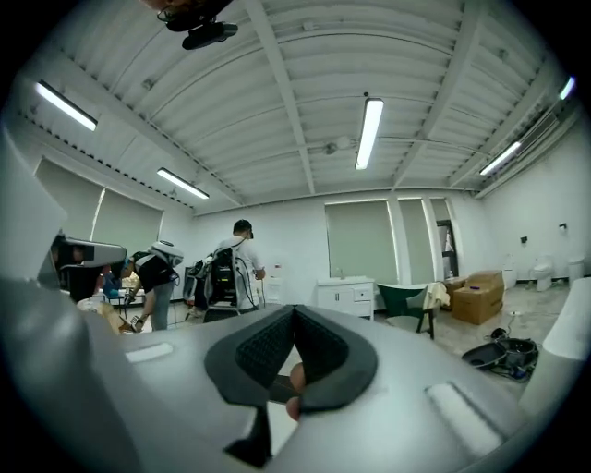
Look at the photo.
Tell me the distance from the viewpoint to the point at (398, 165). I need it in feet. 7.3 feet
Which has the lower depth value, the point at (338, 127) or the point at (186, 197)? the point at (338, 127)
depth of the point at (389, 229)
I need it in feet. 9.3 feet
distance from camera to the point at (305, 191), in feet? 10.2 feet
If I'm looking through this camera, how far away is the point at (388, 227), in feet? 9.3 feet
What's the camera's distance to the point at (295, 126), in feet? 4.6 feet
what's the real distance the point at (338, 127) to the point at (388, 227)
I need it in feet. 7.8 feet
